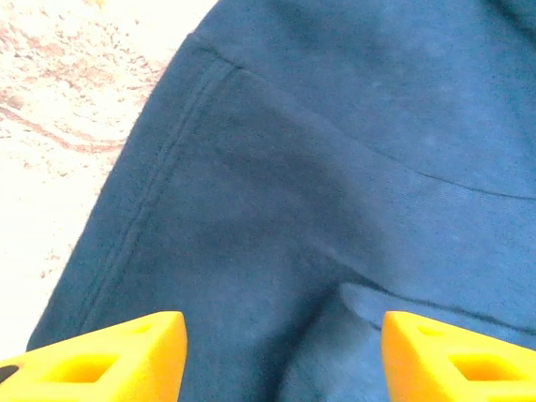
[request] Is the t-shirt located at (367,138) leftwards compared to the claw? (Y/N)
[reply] N
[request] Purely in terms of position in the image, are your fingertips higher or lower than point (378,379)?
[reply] higher
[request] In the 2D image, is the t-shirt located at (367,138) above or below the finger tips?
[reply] above
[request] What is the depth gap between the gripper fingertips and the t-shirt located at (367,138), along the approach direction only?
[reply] 54mm
